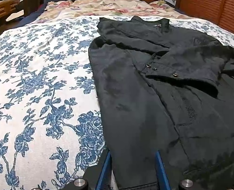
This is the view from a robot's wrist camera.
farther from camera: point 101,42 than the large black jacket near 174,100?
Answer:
yes
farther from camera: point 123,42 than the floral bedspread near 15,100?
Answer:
yes
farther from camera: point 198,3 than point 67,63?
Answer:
yes
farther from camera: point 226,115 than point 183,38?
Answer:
no
